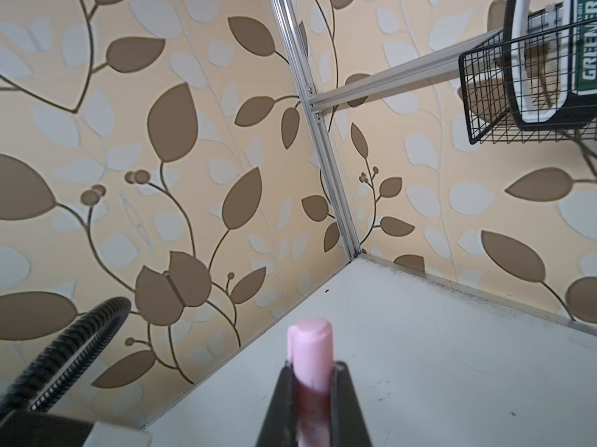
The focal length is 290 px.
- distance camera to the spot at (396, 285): 66.2 cm.
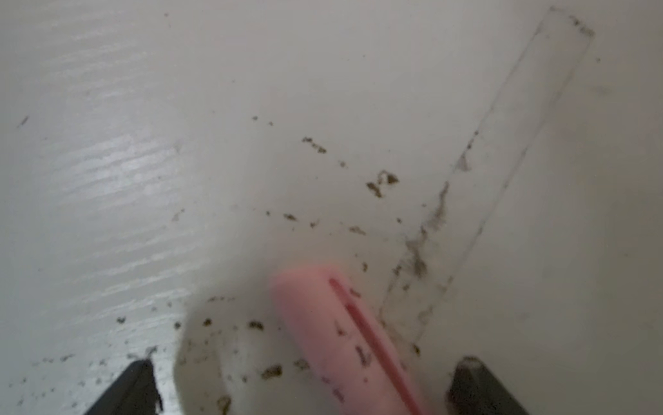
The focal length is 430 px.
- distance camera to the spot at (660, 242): 10.6 cm.
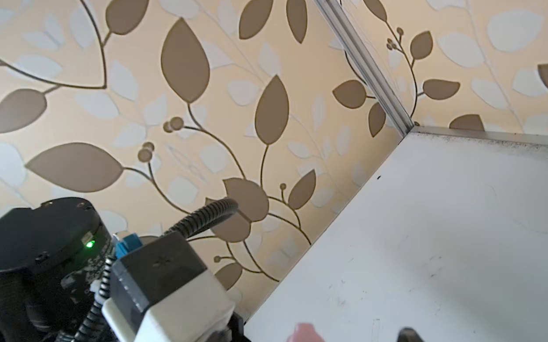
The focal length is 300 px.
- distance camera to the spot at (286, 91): 72.2 cm.
